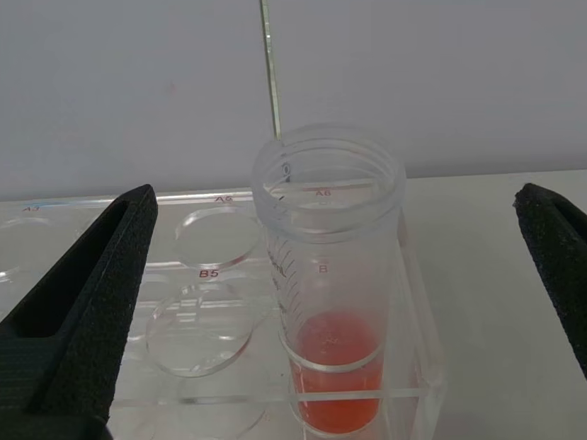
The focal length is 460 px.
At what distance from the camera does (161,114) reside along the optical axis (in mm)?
268

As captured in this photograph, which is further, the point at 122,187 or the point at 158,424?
the point at 122,187

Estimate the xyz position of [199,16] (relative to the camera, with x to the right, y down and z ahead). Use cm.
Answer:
(-4.8, -10.4, 23.1)

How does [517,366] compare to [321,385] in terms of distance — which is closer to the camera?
[321,385]

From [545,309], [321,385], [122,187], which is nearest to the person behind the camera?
[321,385]

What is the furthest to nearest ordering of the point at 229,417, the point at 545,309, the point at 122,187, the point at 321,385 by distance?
the point at 122,187 > the point at 545,309 > the point at 229,417 > the point at 321,385

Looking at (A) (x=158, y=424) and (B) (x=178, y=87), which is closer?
(A) (x=158, y=424)

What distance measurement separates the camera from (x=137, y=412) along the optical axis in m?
0.186

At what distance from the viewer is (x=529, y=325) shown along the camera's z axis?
8.50 inches

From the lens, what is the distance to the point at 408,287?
0.237 m

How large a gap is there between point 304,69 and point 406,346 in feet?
0.509

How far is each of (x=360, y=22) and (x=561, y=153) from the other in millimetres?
159

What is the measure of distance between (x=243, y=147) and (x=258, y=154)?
11 millimetres

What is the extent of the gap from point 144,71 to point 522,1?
0.203 meters

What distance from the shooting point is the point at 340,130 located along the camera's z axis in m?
0.277

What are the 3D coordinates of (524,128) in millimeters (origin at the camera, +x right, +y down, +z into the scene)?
(142, -56, 276)

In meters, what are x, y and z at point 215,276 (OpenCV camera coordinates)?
(-0.039, 0.028, 0.233)

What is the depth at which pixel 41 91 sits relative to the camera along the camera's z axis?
25.8 centimetres

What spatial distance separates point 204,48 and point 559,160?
0.763 feet

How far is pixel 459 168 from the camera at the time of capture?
0.295 m

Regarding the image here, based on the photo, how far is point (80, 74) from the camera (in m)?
0.252

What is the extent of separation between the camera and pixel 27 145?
0.281 metres

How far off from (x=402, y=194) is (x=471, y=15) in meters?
0.107
